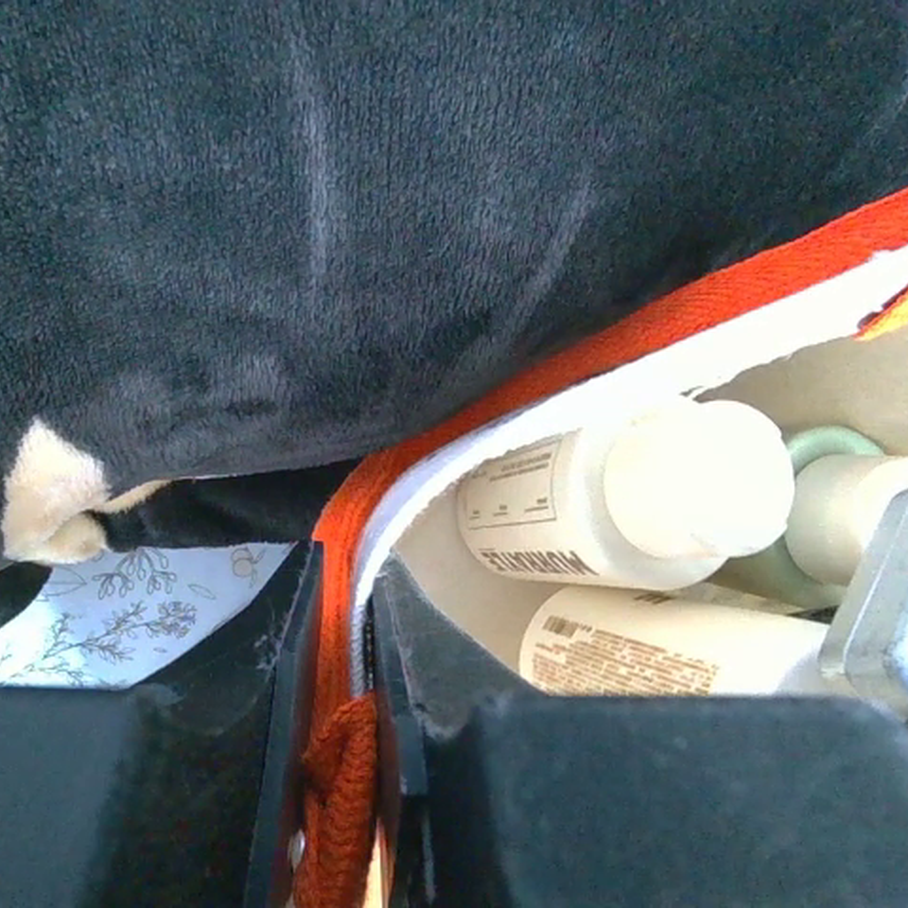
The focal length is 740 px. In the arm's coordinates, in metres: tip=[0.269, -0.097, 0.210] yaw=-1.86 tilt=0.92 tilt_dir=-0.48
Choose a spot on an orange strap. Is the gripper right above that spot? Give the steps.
Orange strap: pixel (339, 803)
Going straight down, the gripper lands at: (263, 524)
Offset right in the picture ≈ -0.012 m (measured parallel to the ground, though from here the point appears right of the landing spot)
Offset up in the picture ≈ -0.027 m
Picture right, in the arm's axes = (cos(yaw), sin(yaw)) = (cos(-1.86), sin(-1.86)) = (-0.285, -0.958)
Picture up, in the arm's axes = (-sin(yaw), cos(yaw)) = (0.958, -0.285)
Move = offset right · picture right + offset up · picture up = -0.012 · (-0.285, -0.958) + (-0.027) · (0.958, -0.285) = (-0.022, 0.019) m
Goal = tip + move = (0.269, -0.097) + (-0.022, 0.019) = (0.247, -0.078) m
Length of the move = √((-0.022)² + 0.019²) = 0.029 m
Lined up (within 0.02 m)? 0.029 ≥ 0.02, so no
